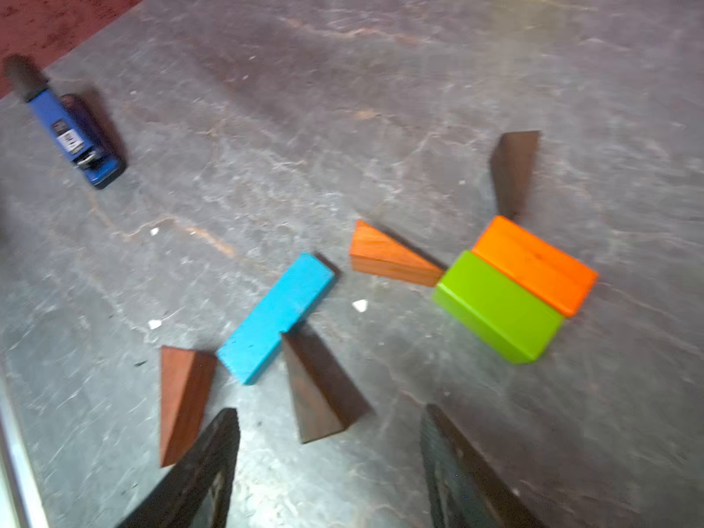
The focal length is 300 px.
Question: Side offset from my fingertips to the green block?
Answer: Looks like 10 centimetres right.

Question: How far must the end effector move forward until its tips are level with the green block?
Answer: That'd be 7 centimetres.

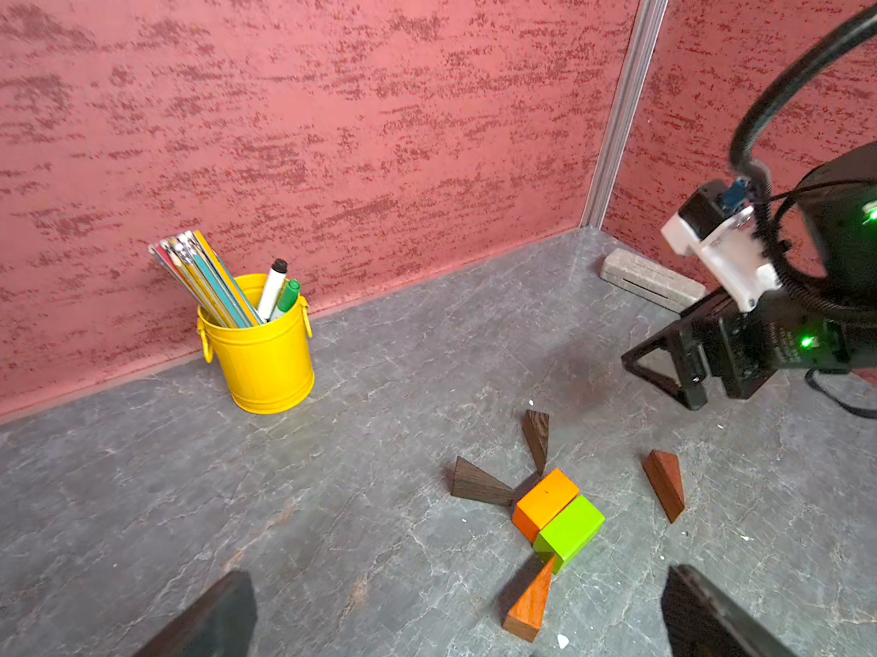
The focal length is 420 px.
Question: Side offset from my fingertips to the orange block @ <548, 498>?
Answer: Looks like 8 centimetres right.

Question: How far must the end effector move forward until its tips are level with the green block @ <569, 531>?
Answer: That'd be 20 centimetres.

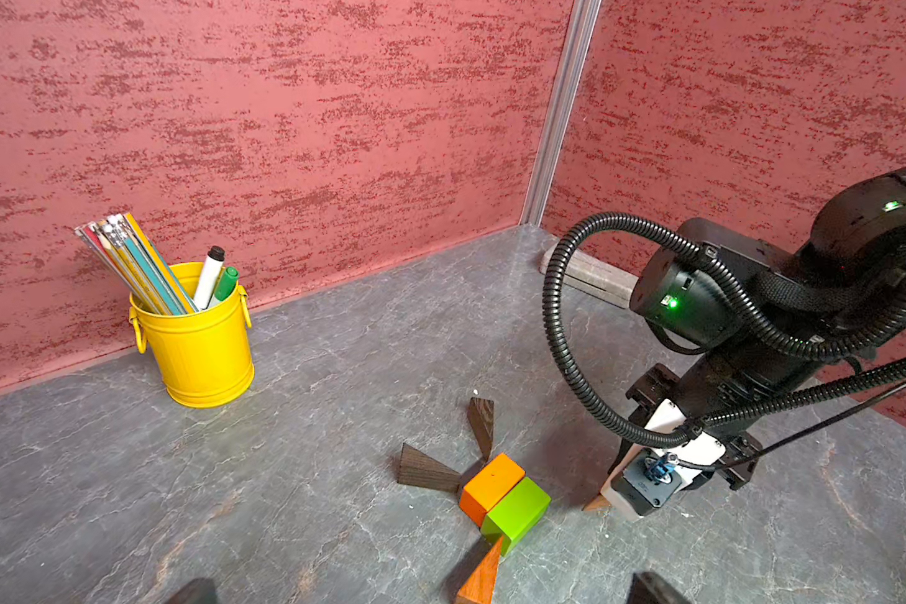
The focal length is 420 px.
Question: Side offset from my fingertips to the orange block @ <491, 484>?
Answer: Looks like 6 centimetres right.

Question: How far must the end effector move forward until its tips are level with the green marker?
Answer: That'd be 35 centimetres.

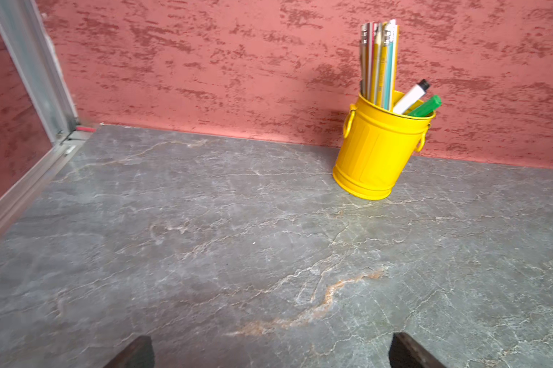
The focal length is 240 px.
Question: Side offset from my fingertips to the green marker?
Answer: Looks like 19 centimetres right.

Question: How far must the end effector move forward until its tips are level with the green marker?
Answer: That'd be 25 centimetres.

